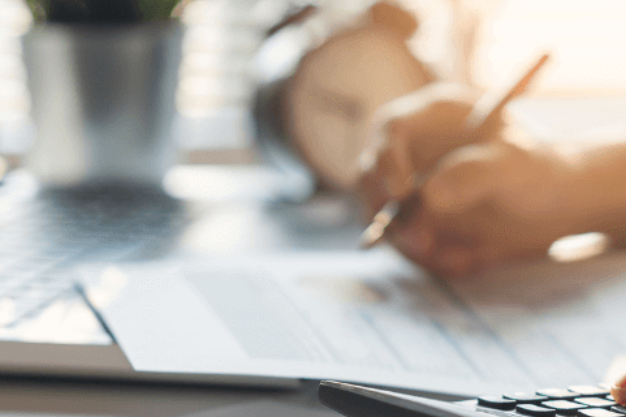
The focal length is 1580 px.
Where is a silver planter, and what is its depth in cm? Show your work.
Location: (103, 102)
Edges: (85, 183), (119, 26)
Size in the image = sqrt((119 - 85)^2 + (183 - 26)^2) = 161 px
Actual size ≈ 9.0 cm
Depth = focal length * actual size / size in the image = 1580 * 9.0 / 161 = 88.3 cm
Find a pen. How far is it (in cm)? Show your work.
Location: (479, 133)
Edges: (361, 246), (547, 54)
Size in the image = sqrt((547 - 361)^2 + (246 - 54)^2) = 267 px
Actual size ≈ 12.1 cm
Depth = focal length * actual size / size in the image = 1580 * 12.1 / 267 = 71.6 cm
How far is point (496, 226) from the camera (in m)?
0.716
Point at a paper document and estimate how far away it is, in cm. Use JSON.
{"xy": [415, 318], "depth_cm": 61.4}
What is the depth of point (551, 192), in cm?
72.7
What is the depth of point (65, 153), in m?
0.901
